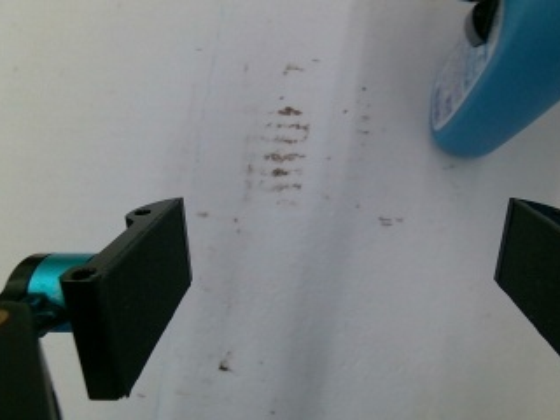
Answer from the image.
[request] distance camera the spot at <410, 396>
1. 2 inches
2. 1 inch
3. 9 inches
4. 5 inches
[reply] 3
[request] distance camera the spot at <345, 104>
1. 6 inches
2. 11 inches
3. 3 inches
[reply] 2
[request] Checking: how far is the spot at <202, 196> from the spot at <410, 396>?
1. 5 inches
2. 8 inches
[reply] 2
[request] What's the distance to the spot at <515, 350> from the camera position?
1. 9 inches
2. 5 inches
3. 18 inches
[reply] 1
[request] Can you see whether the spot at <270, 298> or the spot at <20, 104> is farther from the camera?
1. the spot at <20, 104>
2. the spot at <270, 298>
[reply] 1
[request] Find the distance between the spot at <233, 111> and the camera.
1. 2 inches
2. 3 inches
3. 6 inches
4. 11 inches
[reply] 4
